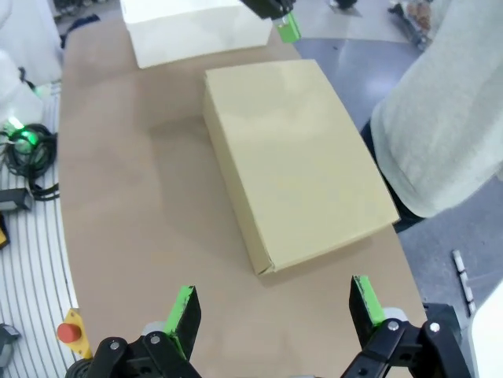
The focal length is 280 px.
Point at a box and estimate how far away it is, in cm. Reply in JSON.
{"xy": [306, 188], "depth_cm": 38.8}
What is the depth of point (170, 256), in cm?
44.5
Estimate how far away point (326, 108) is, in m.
0.451
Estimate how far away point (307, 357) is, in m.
0.413
